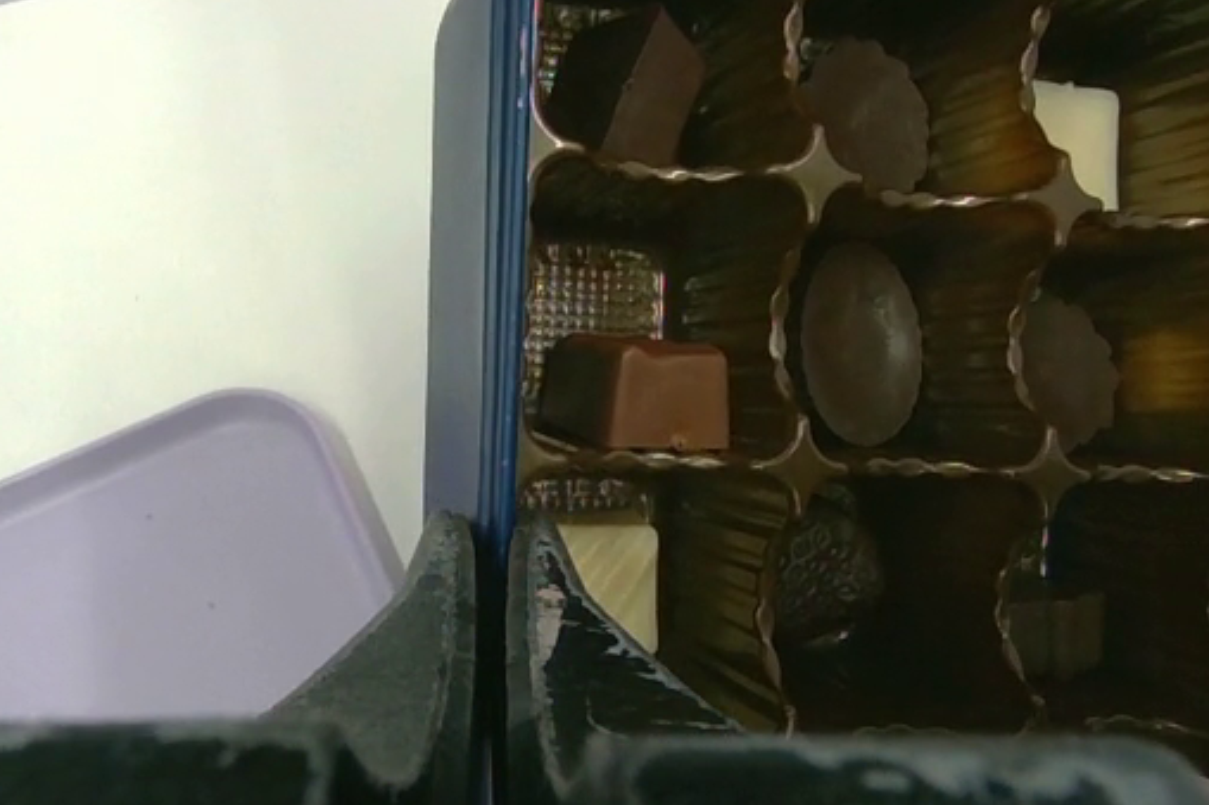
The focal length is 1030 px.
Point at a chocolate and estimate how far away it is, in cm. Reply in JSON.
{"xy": [633, 395], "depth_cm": 15.6}
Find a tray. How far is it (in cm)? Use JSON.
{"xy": [143, 585], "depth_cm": 31.8}
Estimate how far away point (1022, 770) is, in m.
0.033
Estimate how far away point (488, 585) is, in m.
0.123
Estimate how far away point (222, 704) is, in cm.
29.5
